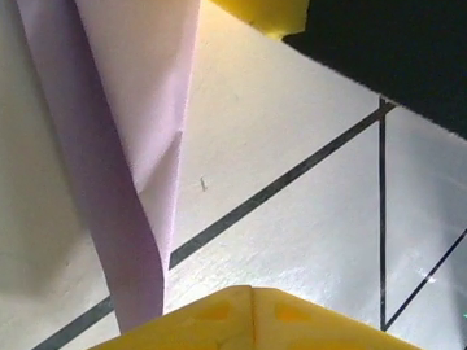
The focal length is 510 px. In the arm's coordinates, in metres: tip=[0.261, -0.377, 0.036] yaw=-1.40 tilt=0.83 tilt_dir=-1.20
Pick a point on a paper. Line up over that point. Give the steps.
Paper: pixel (107, 20)
Going straight down, the gripper lands at: (159, 259)
Offset right in the image ≈ -0.007 m
Offset up in the image ≈ 0.052 m
Image right, in the arm's axes = (cos(yaw), sin(yaw)) = (cos(-1.40), sin(-1.40)) = (0.170, -0.985)
Image up, in the arm's axes = (-sin(yaw), cos(yaw)) = (0.985, 0.170)
Move = offset right × image right + offset up × image up = -0.007 × (0.170, -0.985) + 0.052 × (0.985, 0.170) = (0.050, 0.016) m
Target = tip + move = (0.261, -0.377) + (0.050, 0.016) = (0.311, -0.361) m
Distance to move = √(0.050² + 0.016²) = 0.052 m
Lined up before the move (within 0.02 m)? 0.052 ≥ 0.02, so no
